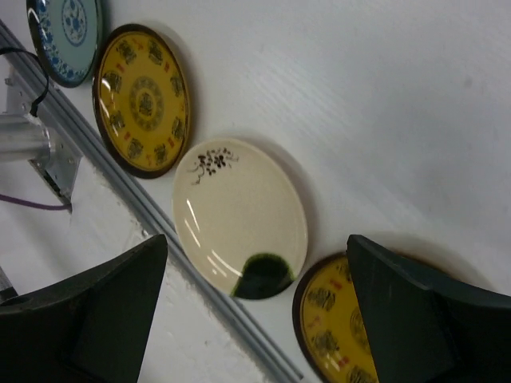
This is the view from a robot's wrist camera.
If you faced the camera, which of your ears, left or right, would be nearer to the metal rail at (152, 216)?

right

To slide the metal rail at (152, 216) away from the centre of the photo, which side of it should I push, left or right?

right

